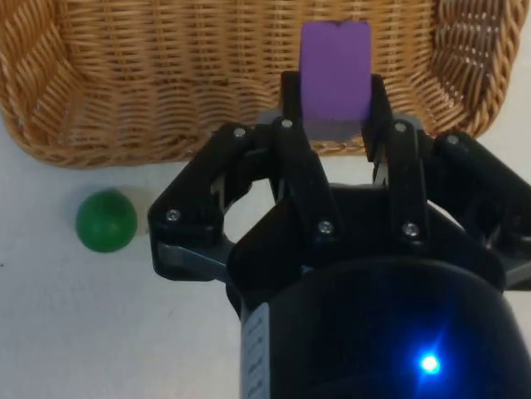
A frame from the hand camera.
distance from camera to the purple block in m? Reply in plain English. Somewhere near 0.211 m.
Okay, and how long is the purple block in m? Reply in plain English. It's about 0.044 m long.
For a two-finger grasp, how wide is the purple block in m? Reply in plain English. Around 0.026 m, I'd say.
